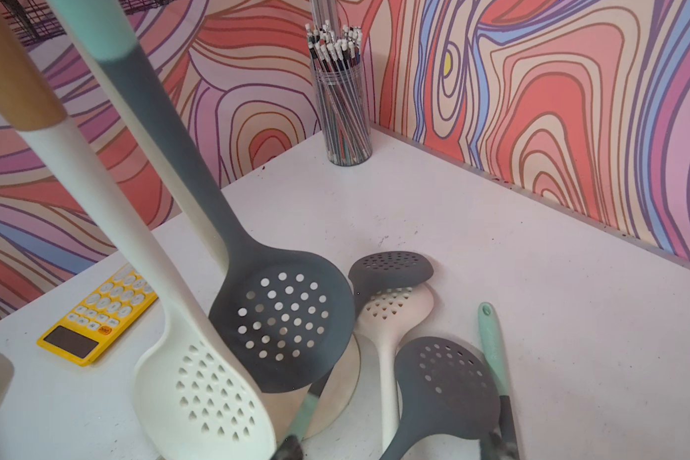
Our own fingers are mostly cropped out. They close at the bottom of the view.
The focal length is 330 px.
Relative to the gripper, is the grey slotted turner at (x=449, y=391) on the left? Write 1 for yes and 0 for no.
=> 0
Relative to the gripper, is the wood-handled slotted spoon at (x=204, y=419) on the left? Write 1 for yes and 0 for no.
=> 1
How far forward along the tool axis does the wood-handled slotted spoon at (x=204, y=419) sit relative to the gripper's fingertips, in centimetres? Reply in plain English.
=> The remaining forward travel before the fingers are even with the wood-handled slotted spoon at (x=204, y=419) is 10.1 centimetres.
